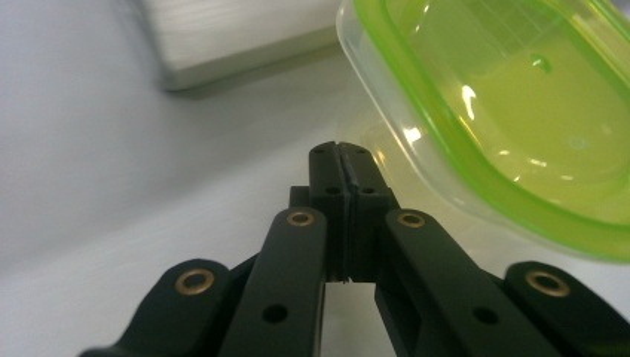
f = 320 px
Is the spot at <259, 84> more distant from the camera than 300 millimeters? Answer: no
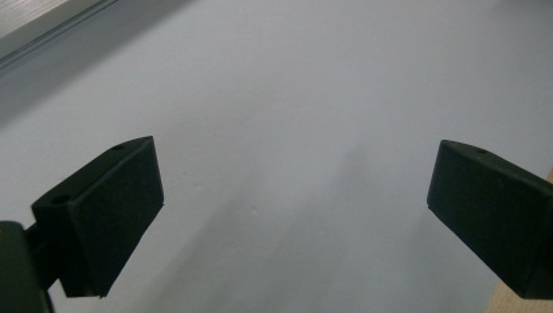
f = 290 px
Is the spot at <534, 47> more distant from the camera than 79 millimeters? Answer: yes
